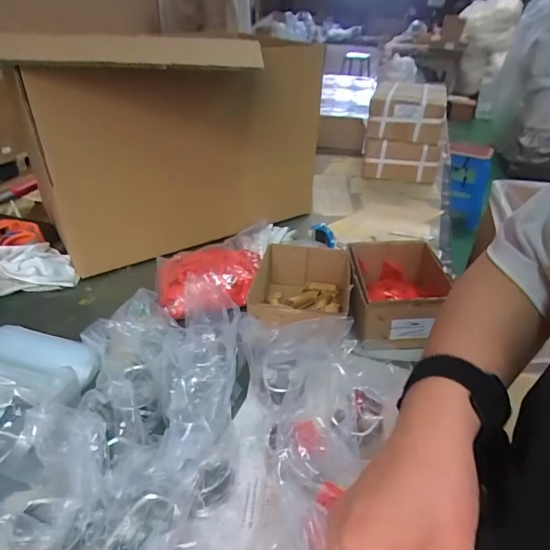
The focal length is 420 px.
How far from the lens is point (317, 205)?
1.177 meters

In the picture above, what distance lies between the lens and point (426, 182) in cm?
125.0

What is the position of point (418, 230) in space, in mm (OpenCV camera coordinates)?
(349, -109, 1019)

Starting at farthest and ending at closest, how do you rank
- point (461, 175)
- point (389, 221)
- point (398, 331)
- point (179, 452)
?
point (461, 175) > point (389, 221) > point (398, 331) > point (179, 452)

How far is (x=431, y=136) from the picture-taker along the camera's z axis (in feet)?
3.971

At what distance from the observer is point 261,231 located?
0.902 meters

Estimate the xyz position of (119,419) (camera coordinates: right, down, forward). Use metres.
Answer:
(-0.189, 0.176, 0.507)

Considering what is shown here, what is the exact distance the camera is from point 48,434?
1.548ft

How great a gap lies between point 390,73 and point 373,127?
1615 mm

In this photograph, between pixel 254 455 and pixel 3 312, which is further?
pixel 3 312

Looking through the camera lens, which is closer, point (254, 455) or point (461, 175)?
point (254, 455)

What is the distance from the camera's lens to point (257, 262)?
751mm

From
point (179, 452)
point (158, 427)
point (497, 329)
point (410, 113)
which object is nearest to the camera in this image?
point (497, 329)

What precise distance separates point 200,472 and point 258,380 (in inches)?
6.15

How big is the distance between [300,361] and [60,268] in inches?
21.32

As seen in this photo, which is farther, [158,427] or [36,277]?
[36,277]

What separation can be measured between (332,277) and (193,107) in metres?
0.419

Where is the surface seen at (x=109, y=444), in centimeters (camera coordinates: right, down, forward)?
(-19.3, 19.7, 48.4)

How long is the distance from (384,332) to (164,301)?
367mm

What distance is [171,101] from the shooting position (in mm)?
773

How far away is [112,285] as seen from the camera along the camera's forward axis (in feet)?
2.637

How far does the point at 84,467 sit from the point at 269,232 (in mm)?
596

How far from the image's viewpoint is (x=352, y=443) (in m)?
0.423
